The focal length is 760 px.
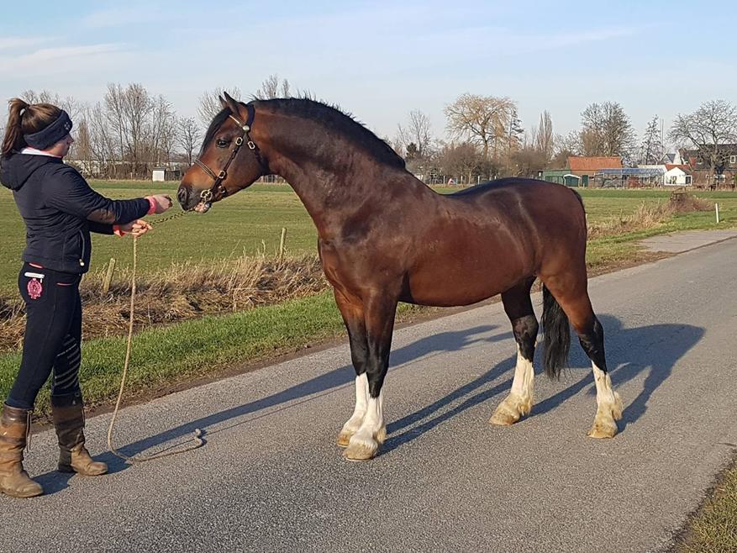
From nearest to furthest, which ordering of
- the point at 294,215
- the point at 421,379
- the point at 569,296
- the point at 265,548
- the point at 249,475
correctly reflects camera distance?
the point at 265,548
the point at 249,475
the point at 569,296
the point at 421,379
the point at 294,215

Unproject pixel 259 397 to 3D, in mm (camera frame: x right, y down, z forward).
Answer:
(-877, 977, 6172)

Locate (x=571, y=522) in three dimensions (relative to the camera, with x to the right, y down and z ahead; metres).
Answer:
(1.02, 1.24, 3.83)

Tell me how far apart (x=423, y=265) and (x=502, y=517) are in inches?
67.7

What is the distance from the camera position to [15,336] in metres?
8.63

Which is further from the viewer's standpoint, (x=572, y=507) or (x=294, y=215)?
(x=294, y=215)

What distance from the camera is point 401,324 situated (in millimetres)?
9540

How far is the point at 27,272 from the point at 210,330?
459 cm

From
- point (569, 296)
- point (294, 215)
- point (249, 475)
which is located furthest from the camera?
point (294, 215)

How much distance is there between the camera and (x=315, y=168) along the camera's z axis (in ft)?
15.6

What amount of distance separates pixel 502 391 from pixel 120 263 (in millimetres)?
15250

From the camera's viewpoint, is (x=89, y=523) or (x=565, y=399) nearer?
(x=89, y=523)

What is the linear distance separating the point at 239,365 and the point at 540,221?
330cm

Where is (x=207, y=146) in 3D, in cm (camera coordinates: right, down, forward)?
(-97, -78, 461)

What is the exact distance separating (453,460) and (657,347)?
167 inches

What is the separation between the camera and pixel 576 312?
18.3 ft

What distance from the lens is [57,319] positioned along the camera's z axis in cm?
418

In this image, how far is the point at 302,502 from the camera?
4078 mm

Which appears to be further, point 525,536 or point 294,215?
point 294,215

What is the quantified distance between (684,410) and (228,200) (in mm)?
55419

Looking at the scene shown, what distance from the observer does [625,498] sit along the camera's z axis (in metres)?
4.14

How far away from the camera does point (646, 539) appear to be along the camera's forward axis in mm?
3638

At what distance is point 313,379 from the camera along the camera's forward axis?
22.3 ft
